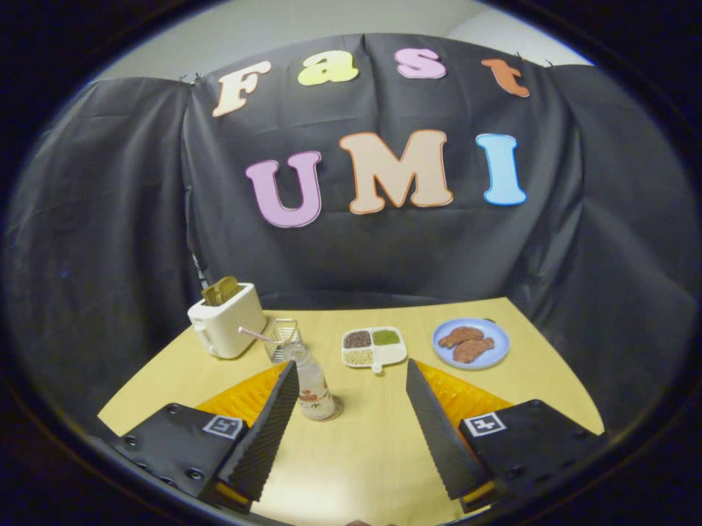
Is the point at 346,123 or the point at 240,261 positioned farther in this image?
the point at 240,261

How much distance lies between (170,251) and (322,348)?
0.84 m

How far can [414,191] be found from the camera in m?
0.74

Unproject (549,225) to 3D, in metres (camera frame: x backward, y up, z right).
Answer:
(-0.639, 0.168, 0.716)

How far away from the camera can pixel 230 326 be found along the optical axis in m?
0.54

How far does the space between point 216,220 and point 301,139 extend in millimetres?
533

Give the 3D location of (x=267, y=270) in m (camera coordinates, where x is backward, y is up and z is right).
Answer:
(-0.953, -0.034, -0.347)

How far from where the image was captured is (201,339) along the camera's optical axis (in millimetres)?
517

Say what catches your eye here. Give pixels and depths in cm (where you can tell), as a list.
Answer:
- white toaster [225,320]: 52.6 cm
- yellow counter [360,454]
- divided tray [374,347]: 54.6 cm
- blue plate [472,342]: 49.3 cm
- bottle [311,385]: 30.5 cm
- small wire basket [283,340]

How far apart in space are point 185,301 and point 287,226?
0.64 meters

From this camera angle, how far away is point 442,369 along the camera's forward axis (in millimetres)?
451

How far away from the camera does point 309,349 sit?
1.913ft

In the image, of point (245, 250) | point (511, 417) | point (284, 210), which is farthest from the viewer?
point (245, 250)

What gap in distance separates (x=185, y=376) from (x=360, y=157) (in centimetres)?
92.2

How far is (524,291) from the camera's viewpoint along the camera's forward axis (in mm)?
719

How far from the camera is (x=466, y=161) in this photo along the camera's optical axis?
2.199ft

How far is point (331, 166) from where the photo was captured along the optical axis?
753mm

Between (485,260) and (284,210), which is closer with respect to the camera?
(485,260)
